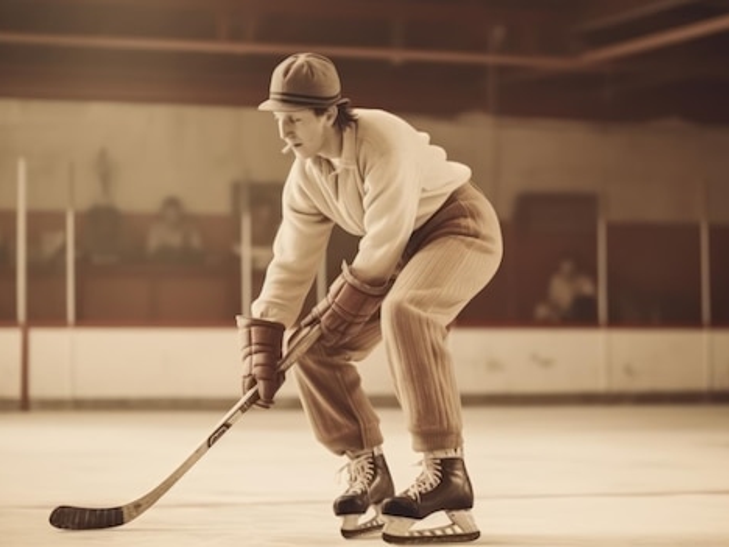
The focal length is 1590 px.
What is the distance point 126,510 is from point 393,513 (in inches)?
35.6

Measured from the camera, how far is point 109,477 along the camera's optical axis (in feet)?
23.2

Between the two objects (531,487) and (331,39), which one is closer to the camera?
(531,487)

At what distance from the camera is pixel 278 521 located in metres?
5.16

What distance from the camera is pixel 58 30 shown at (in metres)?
14.6

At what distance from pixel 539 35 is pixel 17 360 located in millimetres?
5563

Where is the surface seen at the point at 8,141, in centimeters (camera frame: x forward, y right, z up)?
(1633, -363, 135)

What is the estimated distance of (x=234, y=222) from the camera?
56.4ft

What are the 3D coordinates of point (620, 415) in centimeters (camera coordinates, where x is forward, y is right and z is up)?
(1244, 201, -111)

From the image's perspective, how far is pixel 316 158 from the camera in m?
4.62

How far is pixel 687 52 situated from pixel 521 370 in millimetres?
3785

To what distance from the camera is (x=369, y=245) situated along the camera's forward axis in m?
4.50

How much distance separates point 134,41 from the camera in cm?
1351

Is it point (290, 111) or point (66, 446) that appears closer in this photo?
point (290, 111)

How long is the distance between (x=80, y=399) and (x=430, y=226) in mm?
8939

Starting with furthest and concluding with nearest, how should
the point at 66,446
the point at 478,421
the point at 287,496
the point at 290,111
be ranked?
the point at 478,421 > the point at 66,446 > the point at 287,496 > the point at 290,111

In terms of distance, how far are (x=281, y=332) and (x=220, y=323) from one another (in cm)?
895

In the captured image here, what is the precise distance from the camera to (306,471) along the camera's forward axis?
7308 millimetres

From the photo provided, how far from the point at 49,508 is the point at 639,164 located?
1382 cm

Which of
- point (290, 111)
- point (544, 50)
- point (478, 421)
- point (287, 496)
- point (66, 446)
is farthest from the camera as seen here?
point (544, 50)

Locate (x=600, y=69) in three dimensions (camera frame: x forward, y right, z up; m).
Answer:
(15.35, 2.28, 1.97)

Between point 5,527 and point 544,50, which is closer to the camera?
point 5,527

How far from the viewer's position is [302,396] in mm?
4790
